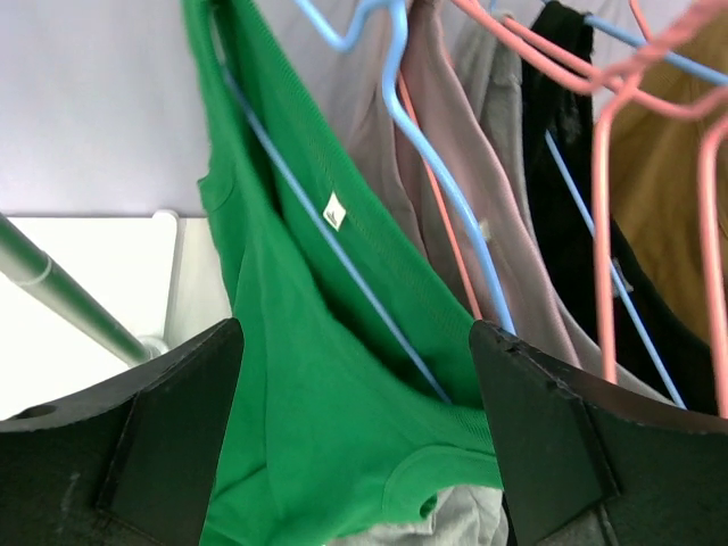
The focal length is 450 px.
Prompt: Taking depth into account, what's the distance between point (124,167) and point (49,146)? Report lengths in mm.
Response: 67 mm

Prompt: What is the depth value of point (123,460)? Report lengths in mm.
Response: 76 mm

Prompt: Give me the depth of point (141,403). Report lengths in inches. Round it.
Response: 3 in

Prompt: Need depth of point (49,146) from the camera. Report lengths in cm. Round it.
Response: 43 cm

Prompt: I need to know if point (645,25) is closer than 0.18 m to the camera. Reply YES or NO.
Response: NO

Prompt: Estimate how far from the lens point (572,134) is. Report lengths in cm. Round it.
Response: 27 cm

